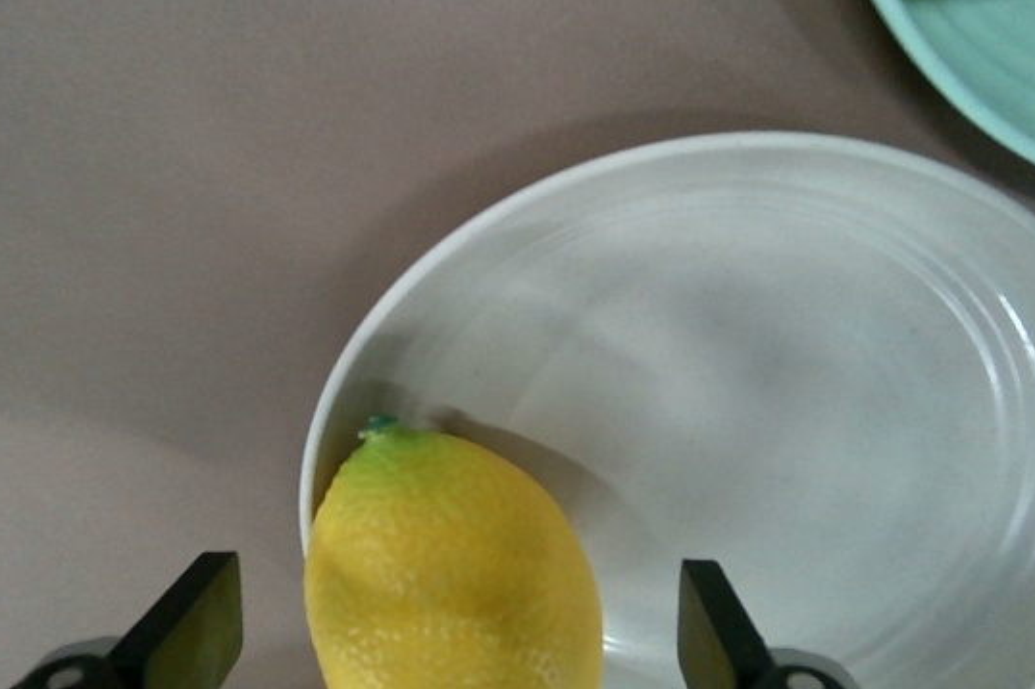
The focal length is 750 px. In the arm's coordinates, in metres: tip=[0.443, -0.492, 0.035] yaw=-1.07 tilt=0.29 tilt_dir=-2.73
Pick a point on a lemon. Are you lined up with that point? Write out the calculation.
Lemon: at (453, 605)
Going straight down, the gripper lands at: (461, 594)
Error right in the image ≈ 0.001 m
Error up in the image ≈ 0.012 m
Image right, in the arm's axes = (cos(yaw), sin(yaw)) = (cos(-1.07), sin(-1.07)) = (0.480, -0.877)
Image up, in the arm's axes = (-sin(yaw), cos(yaw)) = (0.877, 0.480)
Move = error right × image right + error up × image up = 0.001 × (0.480, -0.877) + 0.012 × (0.877, 0.480) = (0.011, 0.005) m
Target = tip + move = (0.443, -0.492) + (0.011, 0.005) = (0.454, -0.487) m
Length of the move = √(0.011² + 0.005²) = 0.012 m
Lined up (within 0.02 m)? 0.012 < 0.02, so yes
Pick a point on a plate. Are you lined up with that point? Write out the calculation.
Plate: at (812, 420)
Going straight down, the gripper lands at: (461, 594)
Error right in the image ≈ 0.086 m
Error up in the image ≈ 0.024 m
Image right, in the arm's axes = (cos(yaw), sin(yaw)) = (cos(-1.07), sin(-1.07)) = (0.480, -0.877)
Image up, in the arm's axes = (-sin(yaw), cos(yaw)) = (0.877, 0.480)
Move = error right × image right + error up × image up = 0.086 × (0.480, -0.877) + 0.024 × (0.877, 0.480) = (0.062, -0.064) m
Target = tip + move = (0.443, -0.492) + (0.062, -0.064) = (0.505, -0.556) m
Length of the move = √(0.062² + (-0.064)²) = 0.089 m
Lined up (within 0.02 m)? 0.089 ≥ 0.02, so no
